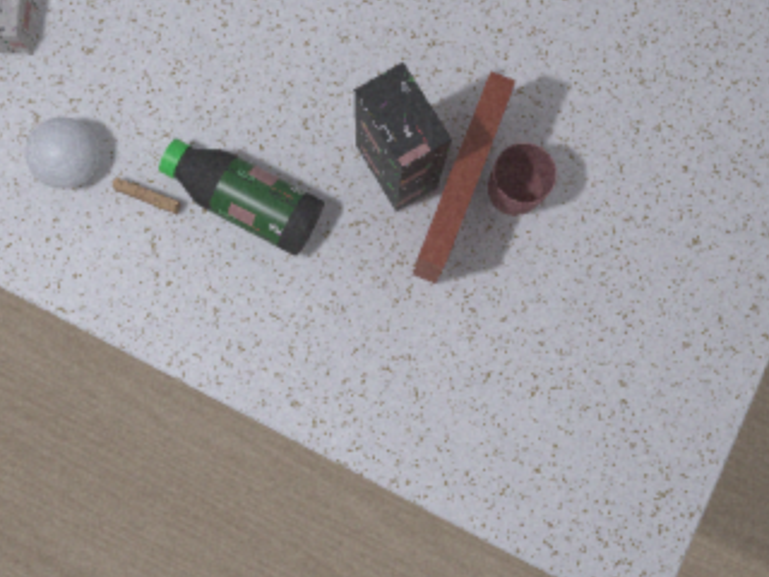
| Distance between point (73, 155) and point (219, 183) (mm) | 115 |
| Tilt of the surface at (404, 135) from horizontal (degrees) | 0 |
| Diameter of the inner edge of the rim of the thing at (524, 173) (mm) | 45 |
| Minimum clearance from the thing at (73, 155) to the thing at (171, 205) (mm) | 16 |
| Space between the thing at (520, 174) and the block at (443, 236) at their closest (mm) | 8 |
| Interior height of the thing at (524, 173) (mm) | 55 |
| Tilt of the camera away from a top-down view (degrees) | 7 |
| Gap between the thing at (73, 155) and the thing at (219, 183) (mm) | 49 |
